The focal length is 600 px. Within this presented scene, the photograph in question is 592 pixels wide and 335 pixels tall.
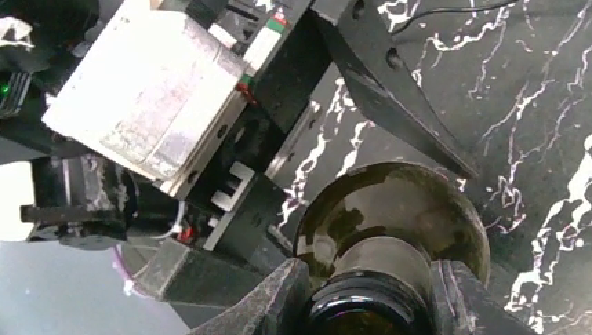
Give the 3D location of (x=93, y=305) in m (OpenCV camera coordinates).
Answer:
(-0.214, 0.150, 0.682)

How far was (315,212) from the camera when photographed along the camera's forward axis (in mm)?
215

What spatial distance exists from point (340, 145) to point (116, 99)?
12.79 inches

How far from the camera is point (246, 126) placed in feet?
0.851

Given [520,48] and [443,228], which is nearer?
[443,228]

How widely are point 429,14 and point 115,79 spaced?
324 mm

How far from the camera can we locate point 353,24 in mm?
234

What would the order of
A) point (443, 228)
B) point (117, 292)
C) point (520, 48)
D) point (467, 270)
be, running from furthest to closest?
point (117, 292) > point (520, 48) > point (443, 228) > point (467, 270)

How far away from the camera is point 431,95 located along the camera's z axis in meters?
0.438

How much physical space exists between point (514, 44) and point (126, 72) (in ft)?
1.001

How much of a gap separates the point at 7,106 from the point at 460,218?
0.596 ft

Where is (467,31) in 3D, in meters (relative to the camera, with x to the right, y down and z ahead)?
(0.124, -0.099, 0.425)

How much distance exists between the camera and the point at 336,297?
0.123m

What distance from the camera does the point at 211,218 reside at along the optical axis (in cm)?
25.7

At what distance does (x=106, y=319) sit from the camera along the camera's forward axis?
0.666m

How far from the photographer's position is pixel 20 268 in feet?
2.579

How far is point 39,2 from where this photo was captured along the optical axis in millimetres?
223

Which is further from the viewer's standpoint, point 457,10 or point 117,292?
point 117,292

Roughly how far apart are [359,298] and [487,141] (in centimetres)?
31.1

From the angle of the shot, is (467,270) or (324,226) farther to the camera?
(324,226)

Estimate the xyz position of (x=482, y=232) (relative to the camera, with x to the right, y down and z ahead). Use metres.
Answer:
(0.067, 0.023, 0.208)

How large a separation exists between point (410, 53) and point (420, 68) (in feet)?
0.050

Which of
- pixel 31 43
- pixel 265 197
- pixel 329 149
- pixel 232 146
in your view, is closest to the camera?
pixel 31 43
